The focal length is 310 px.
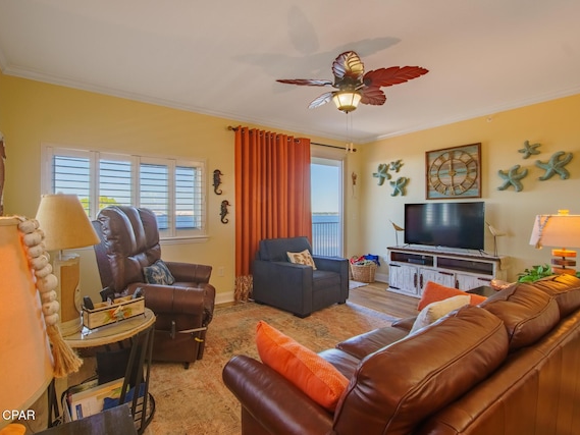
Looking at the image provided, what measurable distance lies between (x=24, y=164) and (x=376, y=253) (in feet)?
16.5

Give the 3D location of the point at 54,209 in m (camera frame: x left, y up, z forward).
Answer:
(1.29, 0.04, 1.69)

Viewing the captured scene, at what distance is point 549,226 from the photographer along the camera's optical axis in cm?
252

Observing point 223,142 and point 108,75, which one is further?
point 223,142

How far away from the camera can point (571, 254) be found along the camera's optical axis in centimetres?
259

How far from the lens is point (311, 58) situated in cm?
272

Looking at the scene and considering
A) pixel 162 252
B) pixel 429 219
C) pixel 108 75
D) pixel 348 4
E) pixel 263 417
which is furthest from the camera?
pixel 429 219

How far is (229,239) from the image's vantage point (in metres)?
4.31

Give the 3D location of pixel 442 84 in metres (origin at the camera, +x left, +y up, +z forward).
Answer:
(-1.62, 1.42, 3.32)

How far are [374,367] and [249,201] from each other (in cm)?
374

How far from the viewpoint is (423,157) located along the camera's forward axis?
16.1 ft

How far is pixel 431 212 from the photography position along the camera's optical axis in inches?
181

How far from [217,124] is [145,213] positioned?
1.62 metres

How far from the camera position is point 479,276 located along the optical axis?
12.7 ft

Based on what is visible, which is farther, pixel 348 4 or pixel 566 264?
pixel 566 264

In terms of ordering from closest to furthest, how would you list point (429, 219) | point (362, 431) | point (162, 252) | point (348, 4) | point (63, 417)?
1. point (362, 431)
2. point (63, 417)
3. point (348, 4)
4. point (162, 252)
5. point (429, 219)

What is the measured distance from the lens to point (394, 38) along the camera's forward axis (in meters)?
2.43

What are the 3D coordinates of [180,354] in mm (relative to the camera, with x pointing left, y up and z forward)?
(881, -1102, 2506)

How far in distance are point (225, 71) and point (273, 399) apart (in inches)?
113

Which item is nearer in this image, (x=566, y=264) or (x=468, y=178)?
(x=566, y=264)

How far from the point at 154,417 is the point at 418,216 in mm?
4190

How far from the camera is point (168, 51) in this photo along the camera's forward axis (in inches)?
104

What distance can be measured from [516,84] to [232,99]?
3108 millimetres
